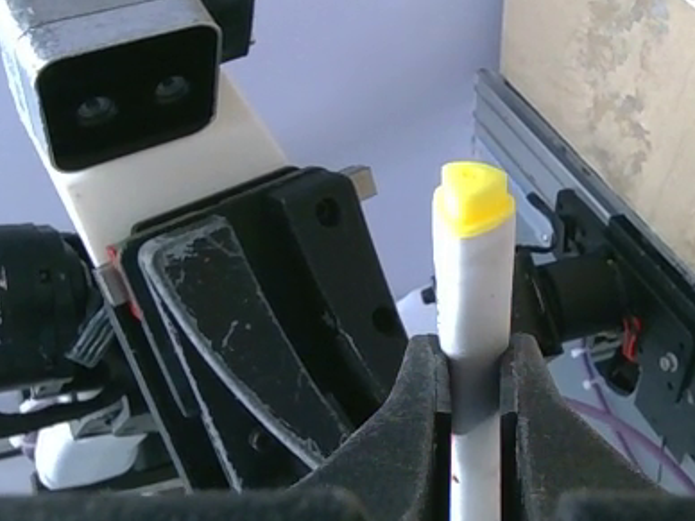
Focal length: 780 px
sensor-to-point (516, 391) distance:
10.6 centimetres
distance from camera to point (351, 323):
20.3 centimetres
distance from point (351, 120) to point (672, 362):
39.8 centimetres
